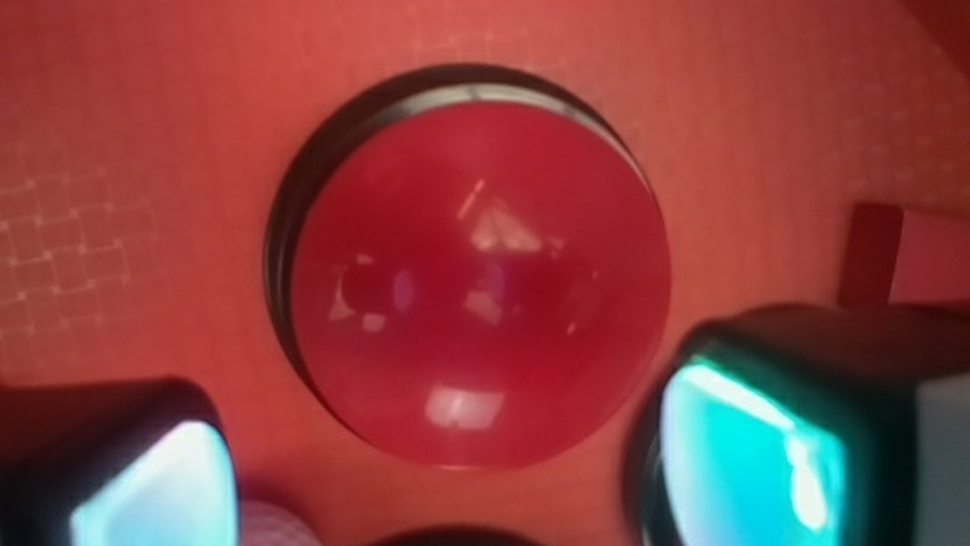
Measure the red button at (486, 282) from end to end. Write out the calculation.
True size ≈ 6.9 cm
Edges: (292, 278), (668, 287)
Size in the image = √((668 - 292)² + (287 - 278)²) = 376 px
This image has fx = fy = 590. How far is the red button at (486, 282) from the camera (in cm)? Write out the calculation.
Depth = focal length × true size / size in the image = 590 × 6.9 / 376 = 10.8 cm
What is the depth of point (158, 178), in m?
0.13
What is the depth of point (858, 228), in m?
0.15
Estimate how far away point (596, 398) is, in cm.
11.2
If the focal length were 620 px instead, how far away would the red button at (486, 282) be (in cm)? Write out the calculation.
Depth = focal length × true size / size in the image = 620 × 6.9 / 376 = 11.4 cm
